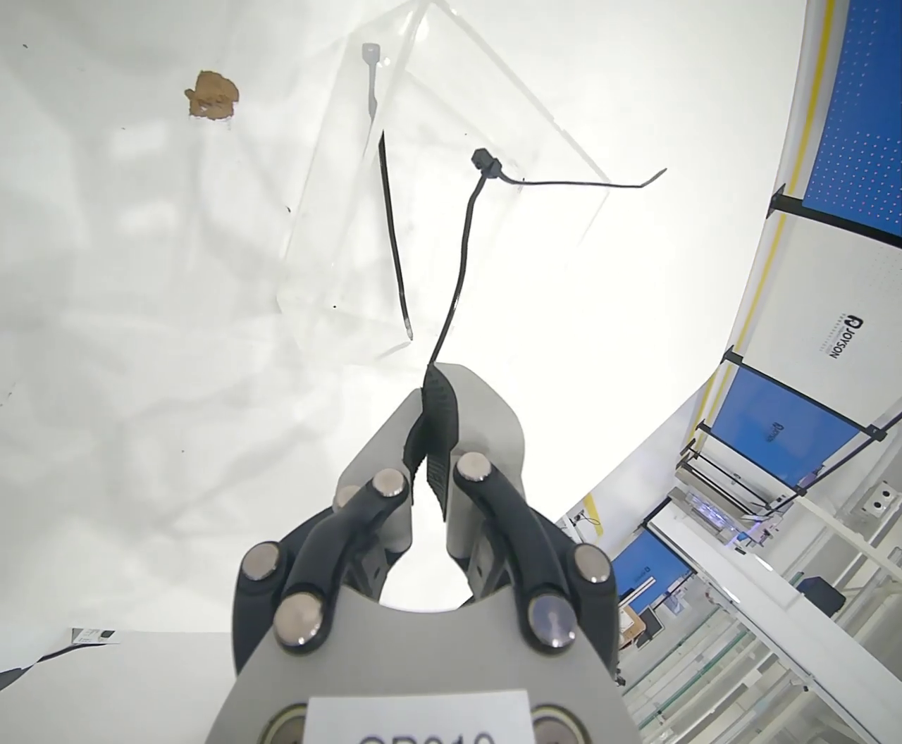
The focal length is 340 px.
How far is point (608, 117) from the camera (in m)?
0.165
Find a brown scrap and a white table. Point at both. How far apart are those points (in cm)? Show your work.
Brown scrap: at (213, 95), depth ≈ 9.3 cm
White table: at (127, 295), depth ≈ 11.0 cm
Difference in the image plane ≈ 6.6 cm
Depth difference = 11.0 - 9.3 = 1.7 cm
Total distance = sqrt(difference in the image plane^2 + depth difference^2) = sqrt(6.6^2 + 1.7^2) = 6.8 cm
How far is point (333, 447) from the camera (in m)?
0.197
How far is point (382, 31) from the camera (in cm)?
10.3
